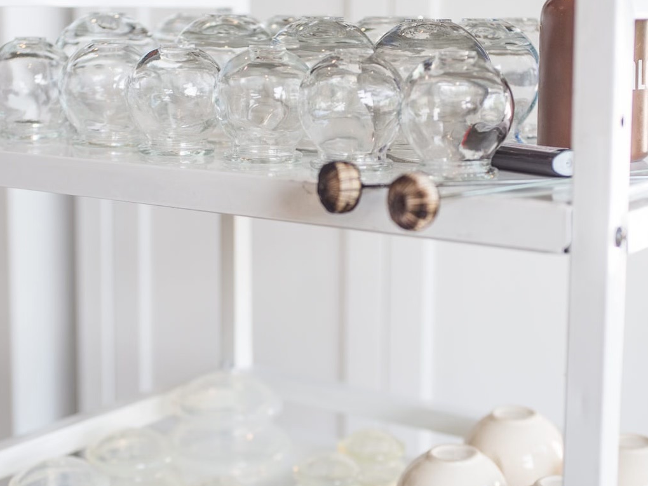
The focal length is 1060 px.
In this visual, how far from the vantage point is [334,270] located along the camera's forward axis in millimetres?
1765

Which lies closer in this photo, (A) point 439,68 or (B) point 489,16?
(A) point 439,68

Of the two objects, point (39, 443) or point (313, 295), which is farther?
point (313, 295)

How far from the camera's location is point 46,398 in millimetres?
1924

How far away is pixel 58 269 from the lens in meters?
1.94

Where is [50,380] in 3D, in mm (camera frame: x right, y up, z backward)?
(-493, -249, -1933)

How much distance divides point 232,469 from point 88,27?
0.51 metres

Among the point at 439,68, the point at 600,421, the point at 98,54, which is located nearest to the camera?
the point at 600,421

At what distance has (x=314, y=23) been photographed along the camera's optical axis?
36.1 inches

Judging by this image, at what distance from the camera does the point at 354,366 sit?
1760 millimetres

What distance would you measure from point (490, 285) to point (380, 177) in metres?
0.93

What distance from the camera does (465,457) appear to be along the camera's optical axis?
3.08 feet

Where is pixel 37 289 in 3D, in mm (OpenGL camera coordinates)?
(-503, -82, -1886)

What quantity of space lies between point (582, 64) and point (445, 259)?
42.9 inches

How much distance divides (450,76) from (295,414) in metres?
1.25

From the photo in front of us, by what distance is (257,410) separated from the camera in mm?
1287

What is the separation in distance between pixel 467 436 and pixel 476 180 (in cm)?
46

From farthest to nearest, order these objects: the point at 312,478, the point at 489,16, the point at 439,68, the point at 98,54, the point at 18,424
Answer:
the point at 18,424
the point at 489,16
the point at 312,478
the point at 98,54
the point at 439,68

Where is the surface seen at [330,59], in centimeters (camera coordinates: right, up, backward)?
(0, 13, -77)

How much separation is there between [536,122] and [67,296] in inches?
48.3

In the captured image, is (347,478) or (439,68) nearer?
(439,68)

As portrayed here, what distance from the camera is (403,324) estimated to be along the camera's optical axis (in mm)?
1710

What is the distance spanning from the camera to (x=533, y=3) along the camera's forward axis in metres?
1.54
